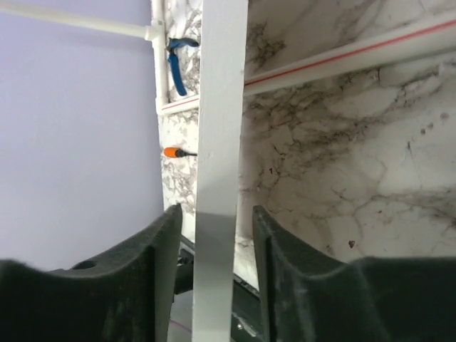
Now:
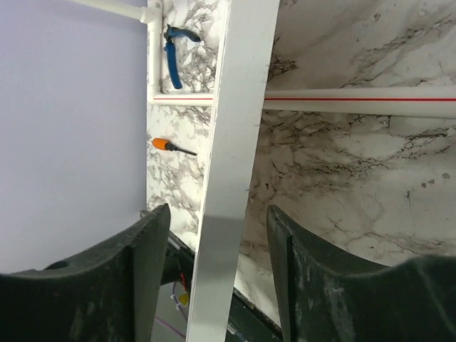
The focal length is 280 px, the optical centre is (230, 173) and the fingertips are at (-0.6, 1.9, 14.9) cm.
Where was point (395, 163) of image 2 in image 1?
[390, 116]
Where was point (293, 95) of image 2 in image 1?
[281, 71]
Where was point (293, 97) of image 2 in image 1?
[280, 72]
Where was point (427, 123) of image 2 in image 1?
[417, 65]
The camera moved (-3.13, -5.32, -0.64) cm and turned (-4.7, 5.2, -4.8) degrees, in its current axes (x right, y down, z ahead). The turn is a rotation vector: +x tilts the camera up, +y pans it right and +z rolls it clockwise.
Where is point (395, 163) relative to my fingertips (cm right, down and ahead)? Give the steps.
Match in image 1: (390, 116)
Lens distortion: small
With the camera's turn undone = (390, 116) rotated by (4.7, -5.2, 4.8) degrees = (365, 107)
Parallax in y = 107 - 163 = -56 px
Pixels from centre = 107 - 173 = -66 px
Depth = (focal length × move down - pixels from centre × move ahead) / parallax = (280 × (-5.32) - (-66) × (-0.64)) / (-56) = (-1489.6 - 42.24) / (-56) = -1531.84 / (-56) = 27.4 cm
Right of the camera = (x - centre x) × depth / focal length = (395 - 230) × 27.4 / 280 = 16.1 cm
Down from the camera = (y - centre y) × depth / focal length = (163 - 173) × 27.4 / 280 = -1.0 cm
From the fingertips = (right, down, depth) - fingertips = (16.1, -1.0, 27.4) - (-0.6, 1.9, 14.9) = (16.7, -2.9, 12.5) cm
If I closed now, would that point be between the fingertips? no
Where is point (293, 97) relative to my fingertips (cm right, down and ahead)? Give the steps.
Match in image 1: (280, 72)
Lens distortion: small
With the camera's turn undone = (280, 72) rotated by (4.7, -5.2, 4.8) degrees = (265, 50)
Parallax in y = 50 - 97 = -47 px
Pixels from centre = 50 - 173 = -123 px
Depth = (focal length × move down - pixels from centre × move ahead) / parallax = (280 × (-5.32) - (-123) × (-0.64)) / (-47) = (-1489.6 - 78.72) / (-47) = -1568.32 / (-47) = 33.4 cm
Right of the camera = (x - centre x) × depth / focal length = (293 - 230) × 33.4 / 280 = 7.5 cm
Down from the camera = (y - centre y) × depth / focal length = (97 - 173) × 33.4 / 280 = -9.1 cm
From the fingertips = (right, down, depth) - fingertips = (7.5, -9.1, 33.4) - (-0.6, 1.9, 14.9) = (8.1, -11.0, 18.5) cm
If I closed now, would that point be between the fingertips? no
